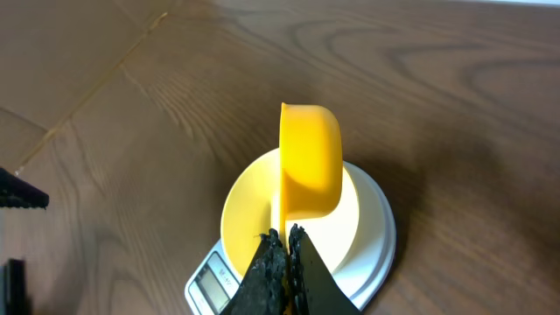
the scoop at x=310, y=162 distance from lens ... 10.7 centimeters
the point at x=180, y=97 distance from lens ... 54.8 centimeters
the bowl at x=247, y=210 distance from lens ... 26.3 centimeters
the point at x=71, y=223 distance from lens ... 51.2 centimeters
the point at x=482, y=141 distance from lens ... 26.0 centimeters
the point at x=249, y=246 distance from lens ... 24.9 centimeters
